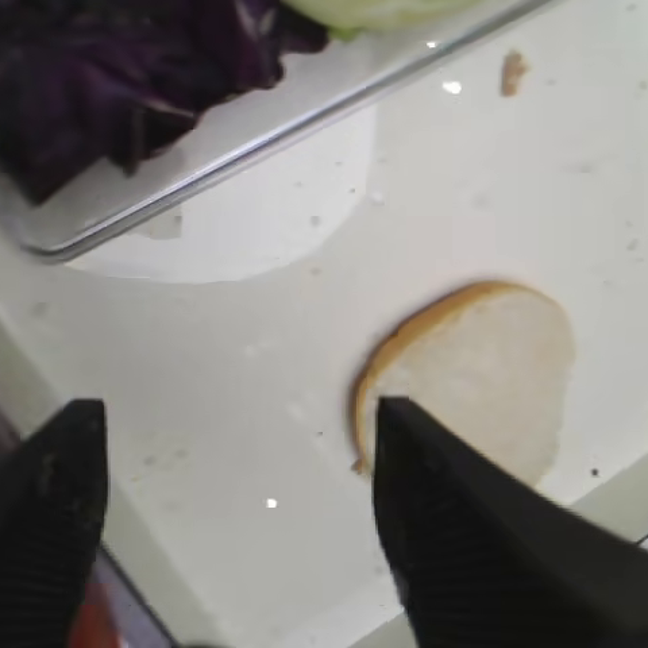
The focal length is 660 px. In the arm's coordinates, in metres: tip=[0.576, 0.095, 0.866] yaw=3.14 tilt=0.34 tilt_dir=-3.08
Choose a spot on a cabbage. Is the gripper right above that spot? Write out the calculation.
Cabbage: pixel (103, 80)
Spot straight below the gripper: (147, 301)
Offset right in the picture ≈ -0.011 m
Offset up in the picture ≈ 0.062 m
Picture right, in the arm's axes = (cos(yaw), sin(yaw)) = (cos(3.14), sin(3.14)) = (-1.000, 0.002)
Picture up, in the arm's axes = (-sin(yaw), cos(yaw)) = (-0.002, -1.000)
Move = offset right × picture right + offset up × picture up = -0.011 × (-1.000, 0.002) + 0.062 × (-0.002, -1.000) = (0.011, -0.062) m
Target = tip + move = (0.576, 0.095) + (0.011, -0.062) = (0.587, 0.033) m
Distance to move = √(0.011² + (-0.062)²) = 0.063 m
Lined up (within 0.02 m)? 0.063 ≥ 0.02, so no
